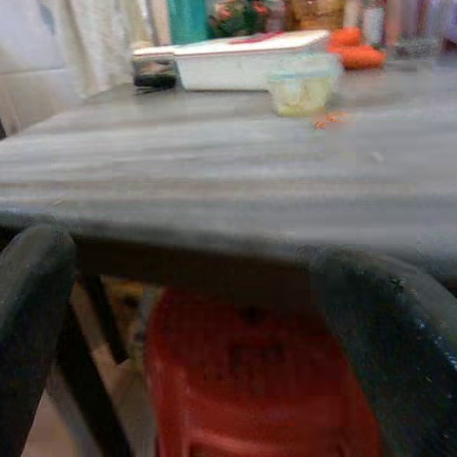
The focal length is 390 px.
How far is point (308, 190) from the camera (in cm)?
23.7
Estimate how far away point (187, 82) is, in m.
0.587
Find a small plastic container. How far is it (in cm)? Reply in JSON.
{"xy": [303, 80], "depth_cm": 37.2}
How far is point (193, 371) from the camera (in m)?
0.456
